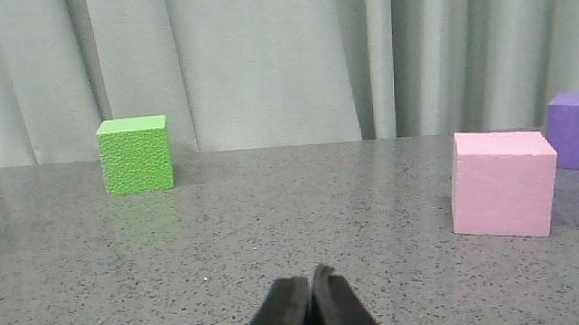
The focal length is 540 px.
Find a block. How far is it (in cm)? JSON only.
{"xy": [503, 169], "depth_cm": 36.5}
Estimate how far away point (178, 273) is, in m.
0.354
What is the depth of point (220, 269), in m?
0.356
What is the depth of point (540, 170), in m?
0.359
